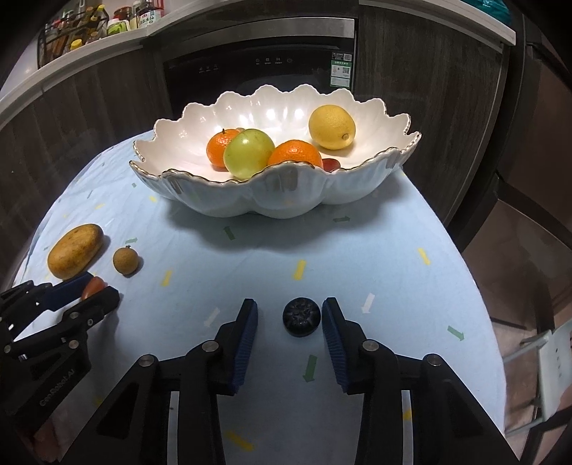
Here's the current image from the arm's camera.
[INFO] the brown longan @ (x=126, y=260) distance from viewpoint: 14 cm
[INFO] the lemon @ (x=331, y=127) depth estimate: 21 cm
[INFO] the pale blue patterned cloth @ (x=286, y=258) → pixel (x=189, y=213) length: 10 cm
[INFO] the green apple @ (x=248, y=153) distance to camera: 17 cm
